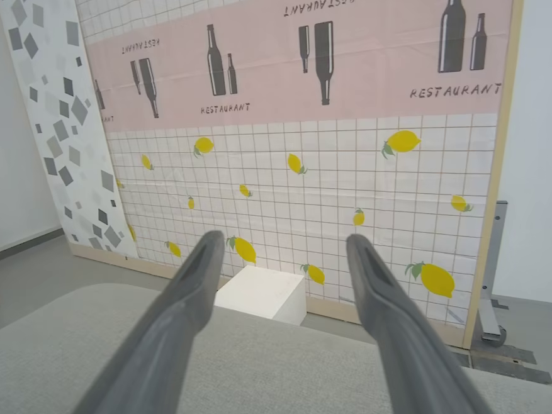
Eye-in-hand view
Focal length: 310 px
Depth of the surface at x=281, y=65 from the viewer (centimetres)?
79.3 centimetres or so.
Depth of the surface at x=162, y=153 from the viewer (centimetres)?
108.1 centimetres or so.
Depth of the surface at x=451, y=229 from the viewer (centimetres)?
73.5 centimetres or so.
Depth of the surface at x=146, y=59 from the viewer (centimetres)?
97.4 centimetres or so.
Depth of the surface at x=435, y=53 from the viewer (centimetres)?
64.6 centimetres or so.
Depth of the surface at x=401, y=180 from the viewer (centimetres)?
75.4 centimetres or so.
